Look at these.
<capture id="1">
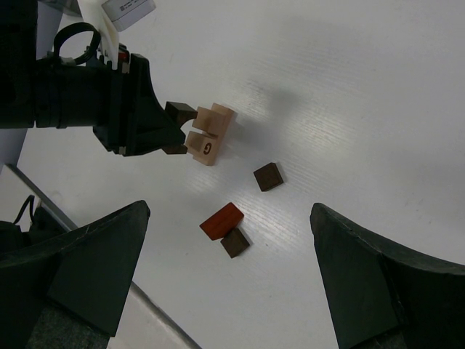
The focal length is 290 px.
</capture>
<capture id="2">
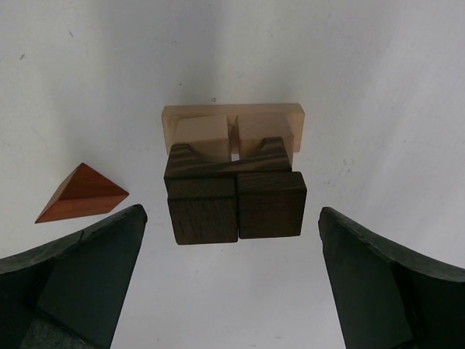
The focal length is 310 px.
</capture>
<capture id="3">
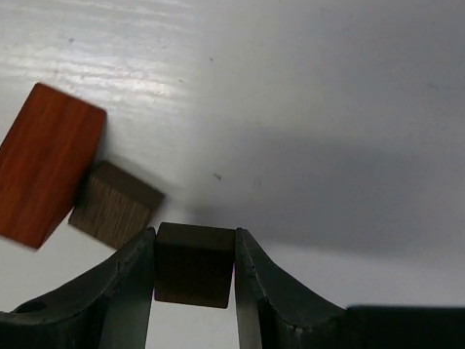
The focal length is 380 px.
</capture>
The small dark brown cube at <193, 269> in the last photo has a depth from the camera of fourteen centimetres.
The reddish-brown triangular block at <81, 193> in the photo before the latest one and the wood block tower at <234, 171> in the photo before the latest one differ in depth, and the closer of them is the wood block tower.
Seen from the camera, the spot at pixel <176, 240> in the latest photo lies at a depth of fourteen centimetres.
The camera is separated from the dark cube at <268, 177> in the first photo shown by thirty-eight centimetres.
